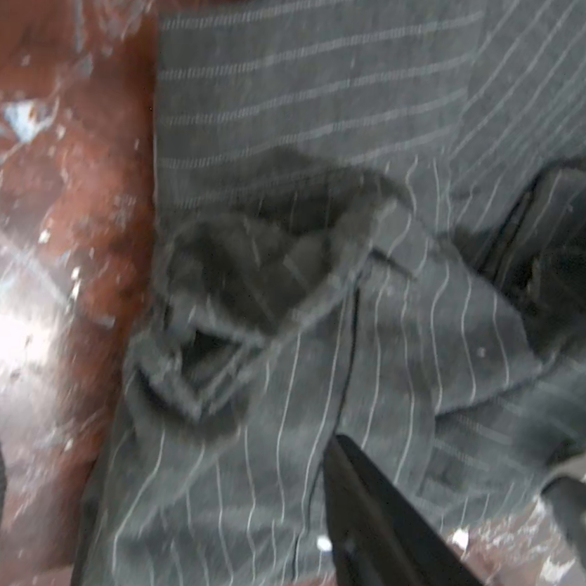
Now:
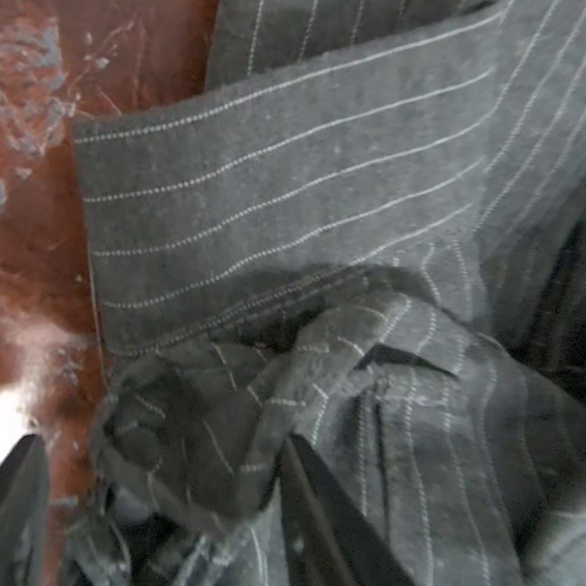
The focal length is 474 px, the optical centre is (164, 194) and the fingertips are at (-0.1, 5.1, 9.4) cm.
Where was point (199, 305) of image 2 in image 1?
[235, 175]
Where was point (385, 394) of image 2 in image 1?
[365, 282]
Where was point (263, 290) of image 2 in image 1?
[283, 171]
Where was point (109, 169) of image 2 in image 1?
[183, 49]
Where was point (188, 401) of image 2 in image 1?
[220, 257]
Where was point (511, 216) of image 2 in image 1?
[481, 150]
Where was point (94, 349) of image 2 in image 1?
[140, 204]
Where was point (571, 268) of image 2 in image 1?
[528, 208]
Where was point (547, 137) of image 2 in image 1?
[519, 85]
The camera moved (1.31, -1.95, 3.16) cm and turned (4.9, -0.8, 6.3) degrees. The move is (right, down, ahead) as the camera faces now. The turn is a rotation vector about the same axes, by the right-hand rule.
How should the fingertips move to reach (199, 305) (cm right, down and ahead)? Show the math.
In image 1: (235, 175)
Lens distortion: small, but non-square pixels can throw off triangulation
Depth ≈ 10.3 cm
Right of the camera = (x − centre x) × depth / focal length = (199 − 164) × 10.3 / 474 = 0.8 cm
Down from the camera = (y − centre y) × depth / focal length = (305 − 194) × 10.3 / 474 = 2.4 cm
From the fingertips = (right, down, depth) − fingertips = (0.8, 2.4, 10.3) − (-0.1, 5.1, 9.4) = (0.9, -2.7, 0.9) cm
Between the fingers? no
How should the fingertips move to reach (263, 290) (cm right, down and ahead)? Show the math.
In image 1: (283, 171)
Lens distortion: small, but non-square pixels can throw off triangulation
Depth ≈ 10.8 cm
Right of the camera ≈ 2.3 cm
Down from the camera ≈ 2.0 cm
From the fingertips = (right, down, depth) − fingertips = (2.3, 2.0, 10.8) − (-0.1, 5.1, 9.4) = (2.4, -3.1, 1.4) cm
Between the fingers? no
